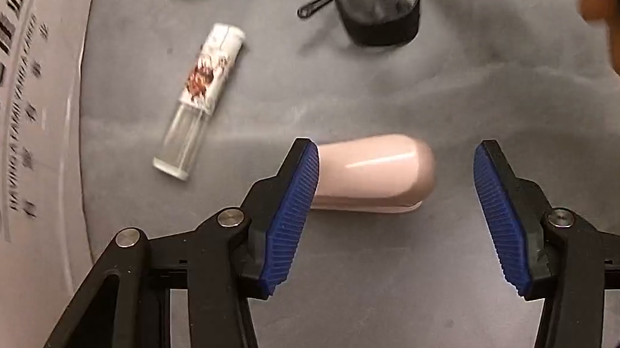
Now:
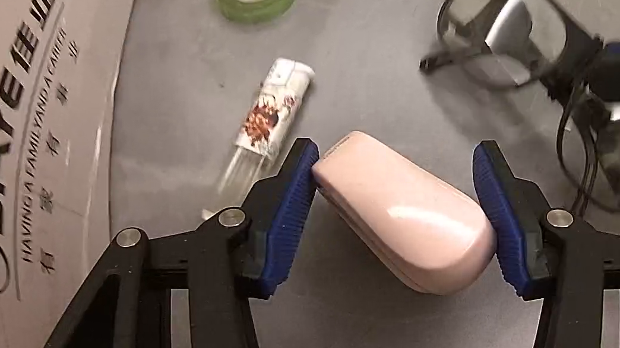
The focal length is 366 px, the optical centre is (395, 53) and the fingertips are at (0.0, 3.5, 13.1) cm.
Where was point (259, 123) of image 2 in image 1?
[198, 81]
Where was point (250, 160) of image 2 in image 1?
[191, 114]
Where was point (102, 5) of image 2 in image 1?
out of view
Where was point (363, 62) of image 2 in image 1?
[292, 24]
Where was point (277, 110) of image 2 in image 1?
[212, 69]
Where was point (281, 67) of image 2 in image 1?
[217, 32]
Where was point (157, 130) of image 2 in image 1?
[118, 94]
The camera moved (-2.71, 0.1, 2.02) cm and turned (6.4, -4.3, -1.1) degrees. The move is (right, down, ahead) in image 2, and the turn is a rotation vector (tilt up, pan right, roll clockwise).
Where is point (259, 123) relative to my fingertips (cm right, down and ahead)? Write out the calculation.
In image 1: (198, 81)
Lens distortion: too large to triangulate
Depth by eye: about 14.1 cm
Right of the camera: about -5.6 cm
Down from the camera: about 2.9 cm
Offset = (right, down, depth) - fingertips = (-5.6, 2.9, 14.1) - (0.0, 3.5, 13.1) = (-5.6, -0.6, 1.0) cm
Is that point where the fingertips would close? no
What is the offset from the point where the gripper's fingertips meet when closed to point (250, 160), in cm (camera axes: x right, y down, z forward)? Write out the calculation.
In image 1: (191, 114)
Lens distortion: too large to triangulate
Depth by eye: about 13.9 cm
Right of the camera: about -6.0 cm
Down from the camera: about 4.5 cm
Offset = (right, down, depth) - fingertips = (-6.0, 4.5, 13.9) - (0.0, 3.5, 13.1) = (-6.0, 1.0, 0.8) cm
Is that point where the fingertips would close? no
